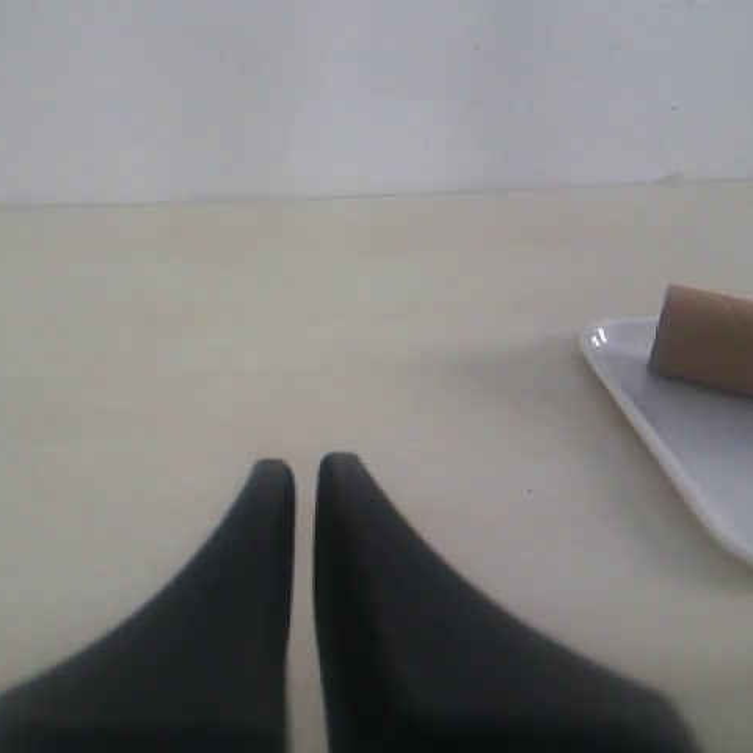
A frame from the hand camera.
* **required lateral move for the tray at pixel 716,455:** right
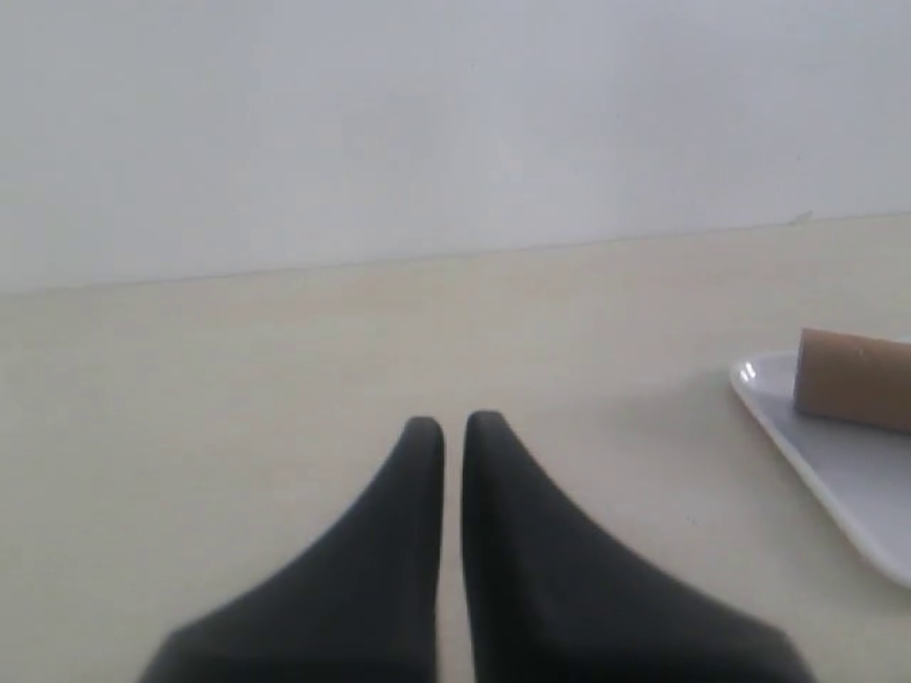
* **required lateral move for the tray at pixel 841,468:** right
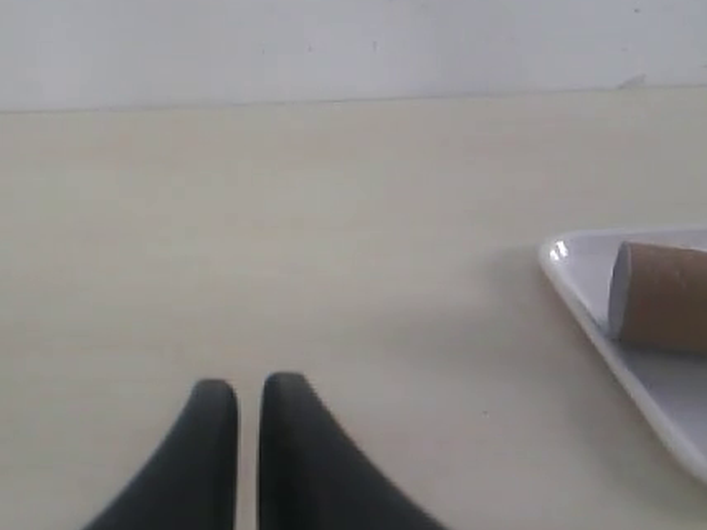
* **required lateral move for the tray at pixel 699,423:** right
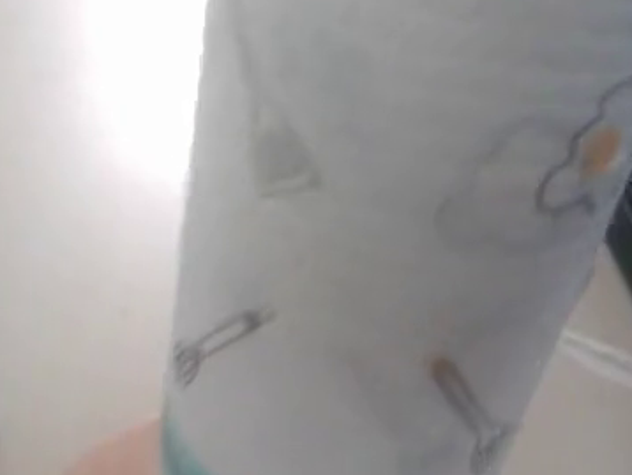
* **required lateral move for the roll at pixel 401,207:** right
